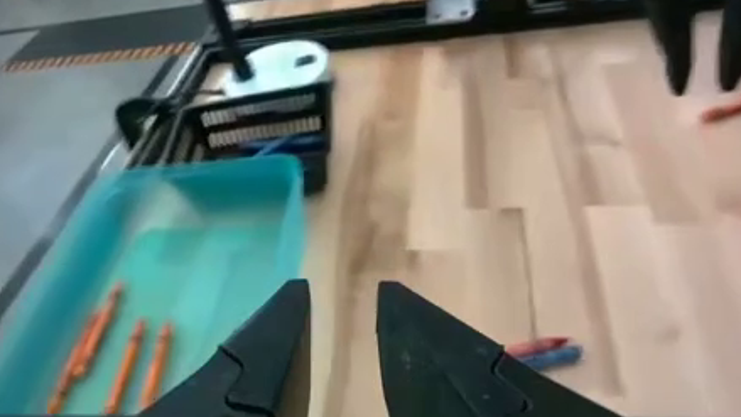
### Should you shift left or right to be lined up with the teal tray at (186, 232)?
Left.

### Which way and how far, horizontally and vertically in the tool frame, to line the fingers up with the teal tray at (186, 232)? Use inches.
It's 4.3 in to the left and 5.2 in down.

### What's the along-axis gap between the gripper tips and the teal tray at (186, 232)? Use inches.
Close to 14.3 in.

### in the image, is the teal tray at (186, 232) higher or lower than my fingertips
In the image, the teal tray at (186, 232) appears higher than the fingertips.

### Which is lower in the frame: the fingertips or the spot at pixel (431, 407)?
In the frame, the spot at pixel (431, 407) appears lower than the fingertips.

